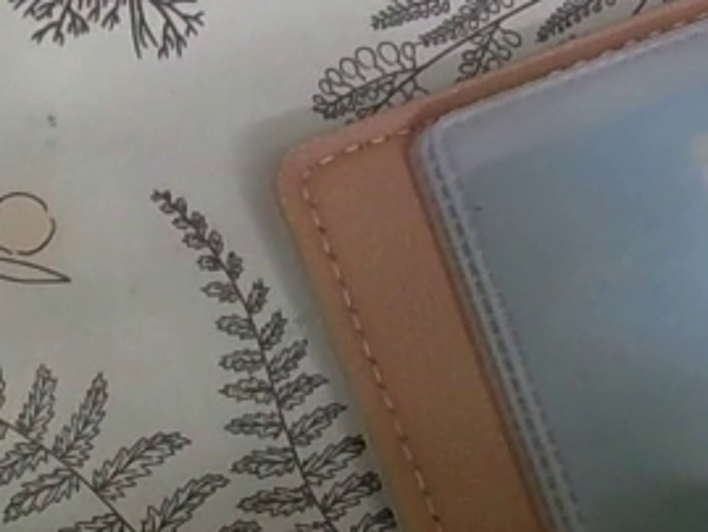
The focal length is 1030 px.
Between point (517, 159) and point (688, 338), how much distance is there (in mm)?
26

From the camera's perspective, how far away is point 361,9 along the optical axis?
0.384 ft

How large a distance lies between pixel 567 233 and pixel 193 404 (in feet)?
0.14

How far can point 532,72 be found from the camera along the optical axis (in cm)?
11.8

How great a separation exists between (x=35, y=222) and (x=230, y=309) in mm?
24

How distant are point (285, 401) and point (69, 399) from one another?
0.078 ft

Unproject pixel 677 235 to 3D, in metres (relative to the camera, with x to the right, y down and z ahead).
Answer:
(0.034, -0.003, 0.113)

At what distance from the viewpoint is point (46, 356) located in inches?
4.40

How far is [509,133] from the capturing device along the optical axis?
0.357 ft

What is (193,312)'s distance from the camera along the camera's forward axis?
11.4 centimetres

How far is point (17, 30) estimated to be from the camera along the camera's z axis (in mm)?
112

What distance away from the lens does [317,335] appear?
11.6 centimetres

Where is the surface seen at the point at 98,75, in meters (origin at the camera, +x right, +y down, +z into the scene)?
(-0.029, -0.022, 0.113)

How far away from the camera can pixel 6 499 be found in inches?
4.36

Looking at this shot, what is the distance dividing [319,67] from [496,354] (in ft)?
0.12

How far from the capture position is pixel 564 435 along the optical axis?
0.11 metres

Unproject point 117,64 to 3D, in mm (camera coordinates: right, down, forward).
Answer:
(-27, -23, 113)
